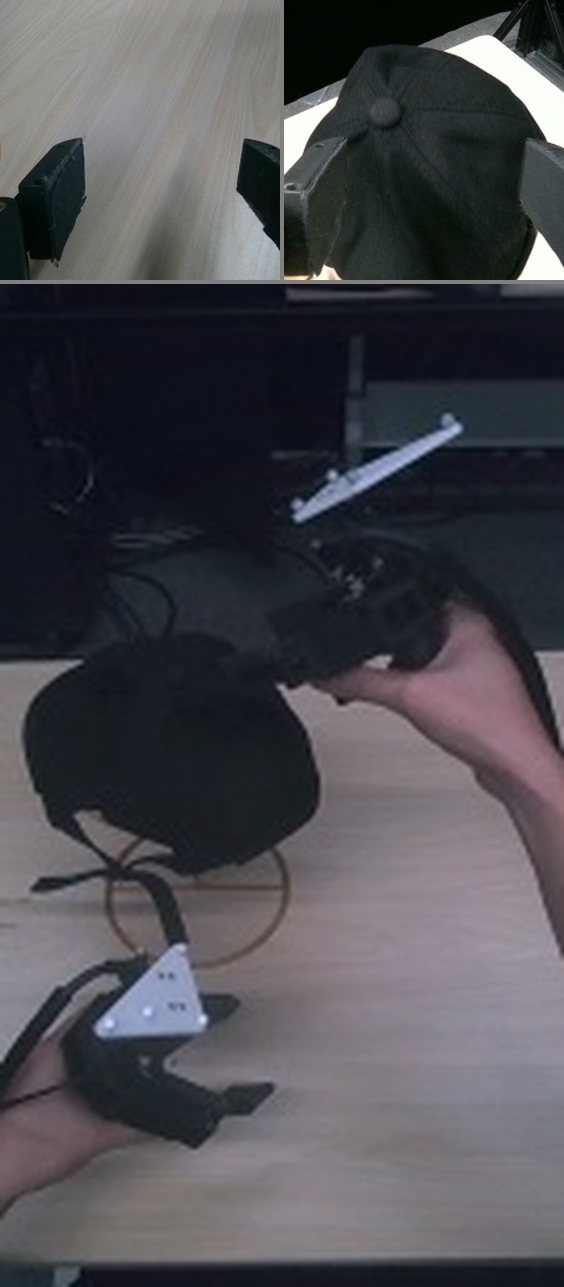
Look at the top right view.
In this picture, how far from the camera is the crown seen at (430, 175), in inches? Approximately 5.6 in.
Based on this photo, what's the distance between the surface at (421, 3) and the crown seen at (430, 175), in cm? Best guess: 123.9 cm.
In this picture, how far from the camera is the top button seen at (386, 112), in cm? About 14.1 cm.
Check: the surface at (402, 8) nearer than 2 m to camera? Yes
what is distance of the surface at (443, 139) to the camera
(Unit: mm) I'd estimate 145 mm.
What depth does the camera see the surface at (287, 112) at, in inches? Approximately 52.0 in.
